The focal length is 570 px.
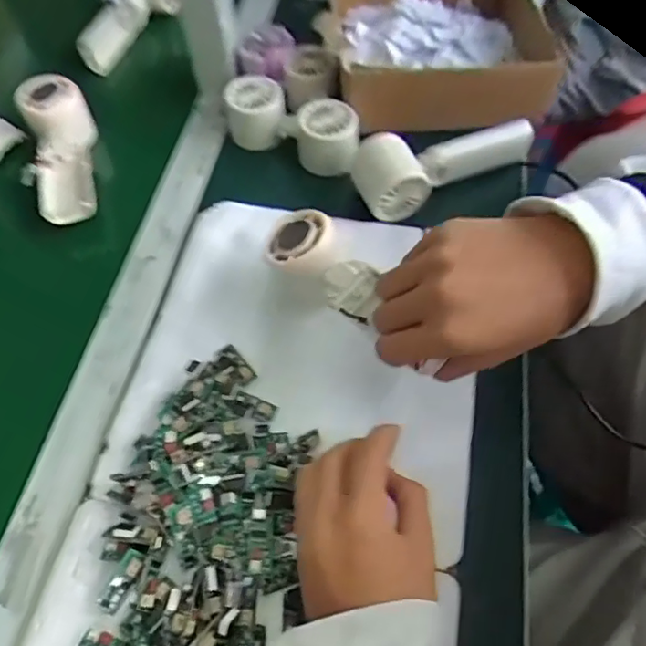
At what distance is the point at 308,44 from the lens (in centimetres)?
57.4

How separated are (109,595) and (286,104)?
44.8 centimetres

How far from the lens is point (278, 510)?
36.0 centimetres

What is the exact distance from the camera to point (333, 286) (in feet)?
1.324

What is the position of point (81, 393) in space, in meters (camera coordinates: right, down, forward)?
(-0.183, 0.054, 0.434)

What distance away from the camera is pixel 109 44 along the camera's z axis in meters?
0.638

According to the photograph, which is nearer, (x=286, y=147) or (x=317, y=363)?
(x=317, y=363)

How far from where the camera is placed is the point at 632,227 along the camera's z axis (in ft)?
0.983

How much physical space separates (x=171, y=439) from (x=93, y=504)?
67 mm

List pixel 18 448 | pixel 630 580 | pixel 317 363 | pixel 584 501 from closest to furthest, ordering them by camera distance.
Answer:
pixel 317 363 → pixel 630 580 → pixel 18 448 → pixel 584 501

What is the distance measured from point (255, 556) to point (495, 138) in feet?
1.303

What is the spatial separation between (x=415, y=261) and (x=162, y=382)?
211 mm

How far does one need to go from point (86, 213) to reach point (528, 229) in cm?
37.8

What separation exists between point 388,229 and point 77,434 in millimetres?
298

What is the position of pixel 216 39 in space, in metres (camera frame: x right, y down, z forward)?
(-0.106, -0.283, 0.570)

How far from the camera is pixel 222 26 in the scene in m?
0.548

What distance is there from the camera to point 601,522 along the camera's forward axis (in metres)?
0.644

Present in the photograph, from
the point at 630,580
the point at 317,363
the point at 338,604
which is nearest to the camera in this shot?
the point at 338,604

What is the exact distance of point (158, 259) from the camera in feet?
1.643

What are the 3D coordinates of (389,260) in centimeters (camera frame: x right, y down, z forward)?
(5.8, -5.5, 50.3)

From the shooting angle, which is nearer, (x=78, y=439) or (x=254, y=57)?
(x=78, y=439)

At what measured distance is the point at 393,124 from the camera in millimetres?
563

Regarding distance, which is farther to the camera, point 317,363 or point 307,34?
point 307,34
